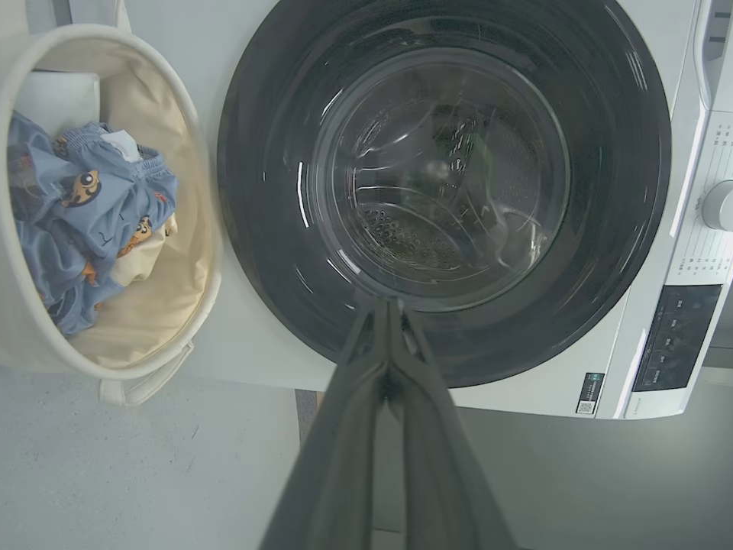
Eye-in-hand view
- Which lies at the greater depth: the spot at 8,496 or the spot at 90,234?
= spot at 8,496
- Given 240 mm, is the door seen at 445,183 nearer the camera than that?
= nope
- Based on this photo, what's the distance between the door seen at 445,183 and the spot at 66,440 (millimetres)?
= 651
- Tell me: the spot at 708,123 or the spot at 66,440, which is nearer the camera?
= spot at 708,123
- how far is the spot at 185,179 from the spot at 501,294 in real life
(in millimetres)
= 434
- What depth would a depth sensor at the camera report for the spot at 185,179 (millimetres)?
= 501
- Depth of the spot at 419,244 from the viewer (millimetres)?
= 503
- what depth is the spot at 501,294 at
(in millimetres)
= 467
